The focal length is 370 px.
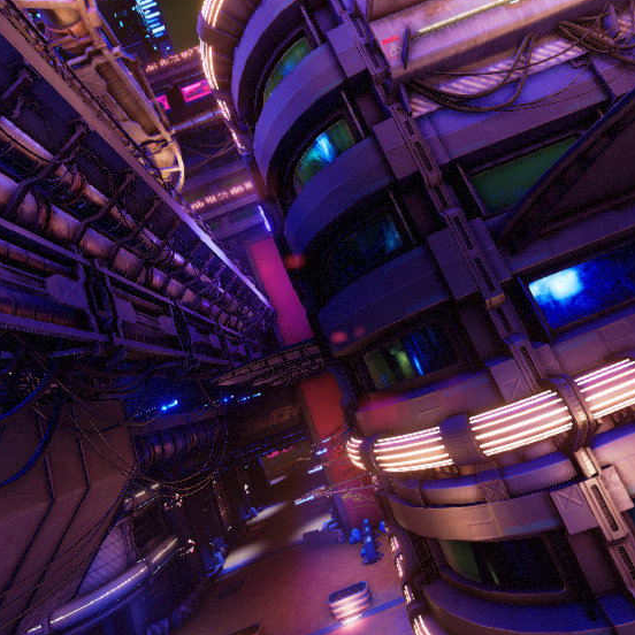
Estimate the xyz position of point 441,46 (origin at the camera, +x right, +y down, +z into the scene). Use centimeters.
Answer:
(270, -591, 778)

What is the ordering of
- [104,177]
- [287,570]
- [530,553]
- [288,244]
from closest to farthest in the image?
1. [530,553]
2. [104,177]
3. [288,244]
4. [287,570]

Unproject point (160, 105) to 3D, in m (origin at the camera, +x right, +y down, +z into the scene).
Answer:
(-7.27, -9.87, 16.76)

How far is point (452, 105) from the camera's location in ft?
26.4

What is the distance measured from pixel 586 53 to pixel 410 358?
27.2ft

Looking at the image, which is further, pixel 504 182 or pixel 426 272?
pixel 504 182

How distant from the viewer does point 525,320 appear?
8.19 m

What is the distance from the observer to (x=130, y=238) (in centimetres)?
1153

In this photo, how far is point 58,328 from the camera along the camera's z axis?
7.82 m

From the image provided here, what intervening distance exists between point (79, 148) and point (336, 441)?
2662 centimetres

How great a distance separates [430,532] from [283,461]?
254 feet

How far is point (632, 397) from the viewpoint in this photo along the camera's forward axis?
6.53m

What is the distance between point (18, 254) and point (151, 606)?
30.2 metres

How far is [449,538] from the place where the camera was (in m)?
8.06

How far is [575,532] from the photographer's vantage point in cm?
674

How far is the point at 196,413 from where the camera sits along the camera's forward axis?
24159mm

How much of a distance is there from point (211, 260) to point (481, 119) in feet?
39.4

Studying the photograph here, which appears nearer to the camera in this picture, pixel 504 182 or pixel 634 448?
pixel 634 448

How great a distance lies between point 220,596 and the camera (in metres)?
27.9

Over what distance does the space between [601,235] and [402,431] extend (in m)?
6.12

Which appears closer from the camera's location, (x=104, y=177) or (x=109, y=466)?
(x=104, y=177)

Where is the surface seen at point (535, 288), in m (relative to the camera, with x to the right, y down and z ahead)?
(5.05, -0.70, 8.47)

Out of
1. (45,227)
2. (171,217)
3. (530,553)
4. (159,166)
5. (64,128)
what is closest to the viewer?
(530,553)
